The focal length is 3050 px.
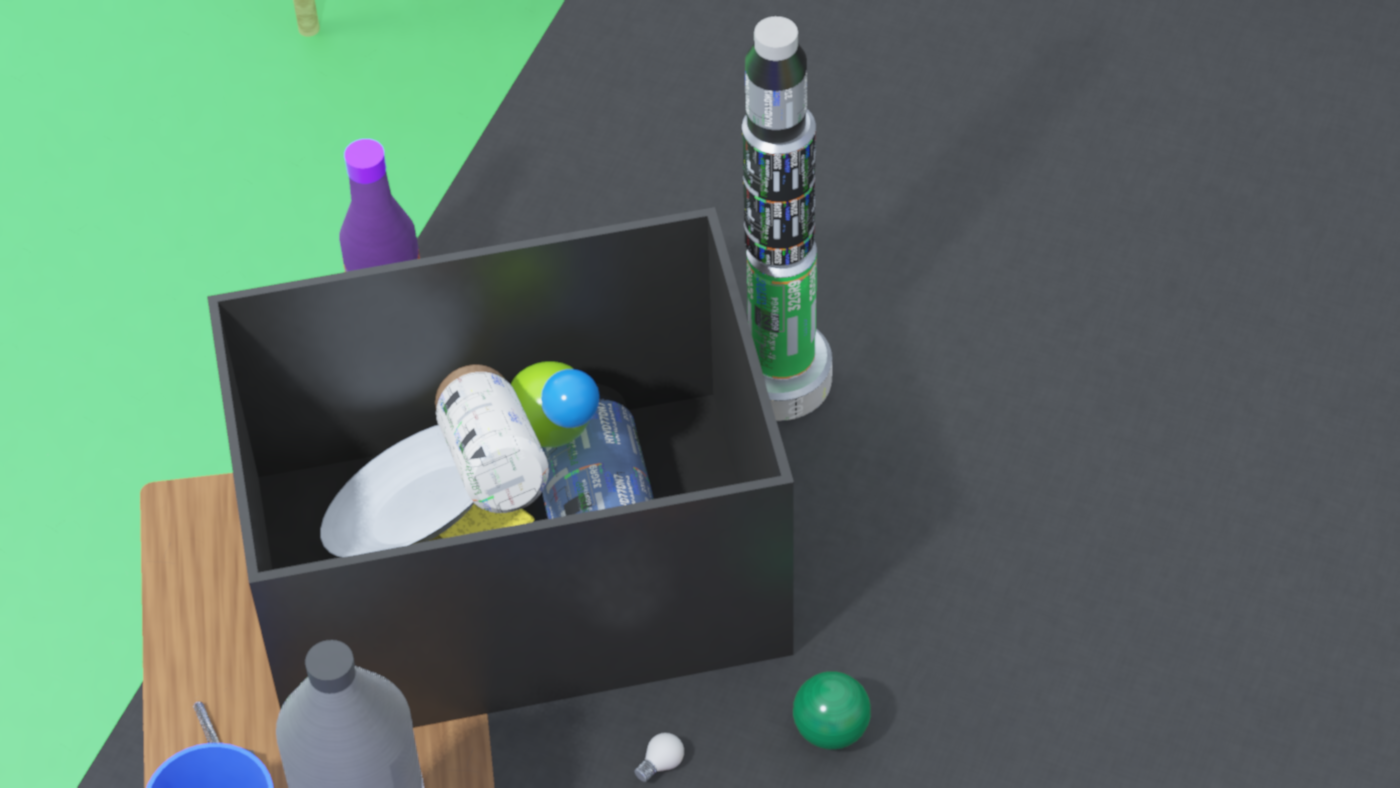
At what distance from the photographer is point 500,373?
2.359 meters

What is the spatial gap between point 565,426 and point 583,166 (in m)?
0.416

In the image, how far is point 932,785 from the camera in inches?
87.27

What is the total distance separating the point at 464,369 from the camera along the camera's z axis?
88.84 inches

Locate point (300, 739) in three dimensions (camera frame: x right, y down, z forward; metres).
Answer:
(-0.256, 0.222, 1.956)

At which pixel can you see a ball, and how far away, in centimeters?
(570, 398), 222.5 centimeters

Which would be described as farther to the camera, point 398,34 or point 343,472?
point 398,34

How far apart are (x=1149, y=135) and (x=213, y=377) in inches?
57.48

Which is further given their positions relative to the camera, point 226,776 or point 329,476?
point 329,476

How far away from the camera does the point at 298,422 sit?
92.69 inches

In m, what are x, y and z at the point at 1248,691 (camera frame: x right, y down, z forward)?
(0.406, 0.220, 2.260)

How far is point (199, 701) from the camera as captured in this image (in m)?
2.263

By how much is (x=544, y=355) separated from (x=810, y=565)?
0.261m

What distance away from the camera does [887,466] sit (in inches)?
94.25

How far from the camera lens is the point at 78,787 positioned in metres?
2.232

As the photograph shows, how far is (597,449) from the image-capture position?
2305 mm

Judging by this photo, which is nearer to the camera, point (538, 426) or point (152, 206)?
point (538, 426)

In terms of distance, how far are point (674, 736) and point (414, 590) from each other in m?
0.235
